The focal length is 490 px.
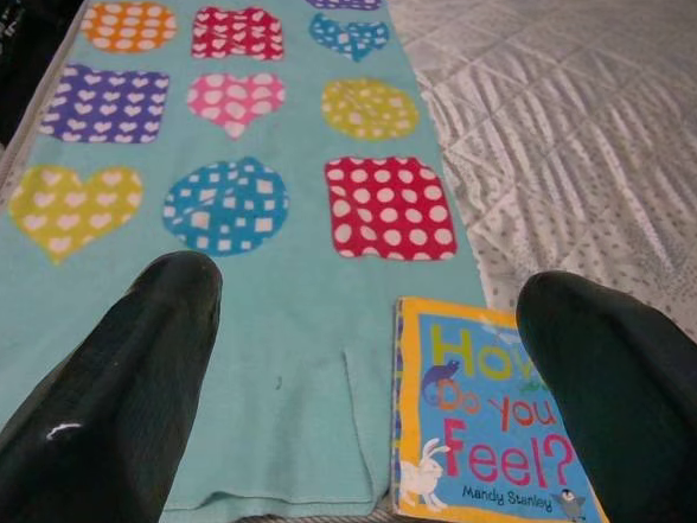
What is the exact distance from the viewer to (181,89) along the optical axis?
61.7cm

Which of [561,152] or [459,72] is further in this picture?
[459,72]

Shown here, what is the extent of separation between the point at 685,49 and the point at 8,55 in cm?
131.3

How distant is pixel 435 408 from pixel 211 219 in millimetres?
282

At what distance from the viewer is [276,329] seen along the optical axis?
429 mm

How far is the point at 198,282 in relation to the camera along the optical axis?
90 mm

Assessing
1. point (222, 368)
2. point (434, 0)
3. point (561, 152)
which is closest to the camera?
point (222, 368)

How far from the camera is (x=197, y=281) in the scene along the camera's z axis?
9.0 cm

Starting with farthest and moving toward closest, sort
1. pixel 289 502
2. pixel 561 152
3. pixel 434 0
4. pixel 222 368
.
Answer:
pixel 434 0 > pixel 561 152 > pixel 222 368 > pixel 289 502

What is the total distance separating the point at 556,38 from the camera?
0.809m

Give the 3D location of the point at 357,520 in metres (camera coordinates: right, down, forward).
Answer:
(0.006, 0.187, 0.350)

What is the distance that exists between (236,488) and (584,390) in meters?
0.321

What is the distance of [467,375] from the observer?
42.1 centimetres

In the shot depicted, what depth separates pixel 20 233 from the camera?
1.509 feet

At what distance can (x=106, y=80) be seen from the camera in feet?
1.995

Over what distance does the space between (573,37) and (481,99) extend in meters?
0.276

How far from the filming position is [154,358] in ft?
0.221

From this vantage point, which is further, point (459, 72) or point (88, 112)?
point (459, 72)

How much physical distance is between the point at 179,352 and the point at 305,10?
0.810 meters

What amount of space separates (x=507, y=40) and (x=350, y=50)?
273 mm

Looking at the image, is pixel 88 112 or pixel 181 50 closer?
pixel 88 112

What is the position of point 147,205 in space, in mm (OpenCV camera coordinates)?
(-207, -57, 496)

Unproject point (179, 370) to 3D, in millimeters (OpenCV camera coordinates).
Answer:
(-27, 18, 78)
